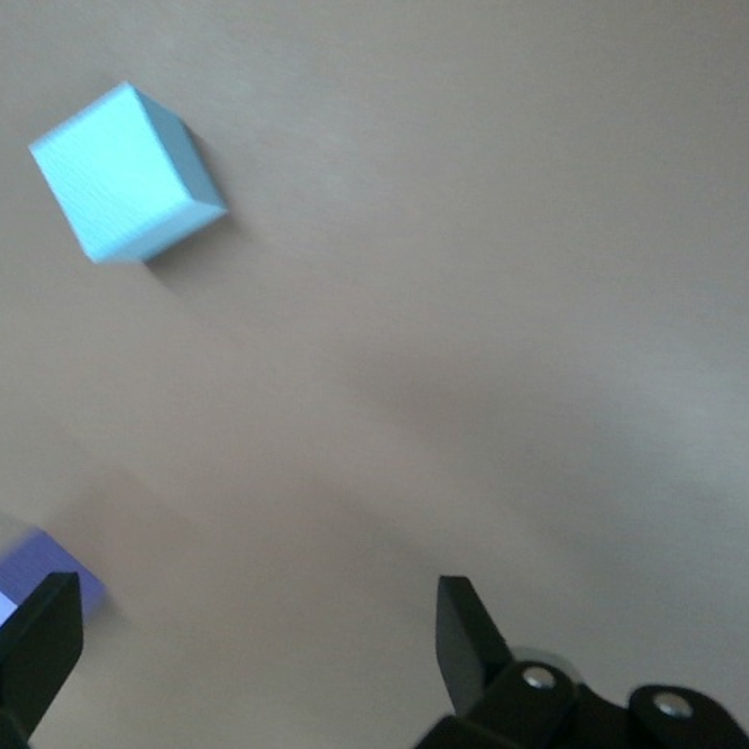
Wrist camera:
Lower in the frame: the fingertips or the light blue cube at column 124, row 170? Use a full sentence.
In the frame, the fingertips appear lower than the light blue cube at column 124, row 170.

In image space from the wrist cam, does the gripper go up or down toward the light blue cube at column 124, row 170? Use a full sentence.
To point straight at the light blue cube at column 124, row 170, the robot's hand shifts in its camera picture up.

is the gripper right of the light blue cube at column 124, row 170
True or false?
true

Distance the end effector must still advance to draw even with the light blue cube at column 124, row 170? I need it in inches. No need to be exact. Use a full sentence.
The forward offset of the light blue cube at column 124, row 170 from the gripper's fingertips along the tool axis is 5 inches.

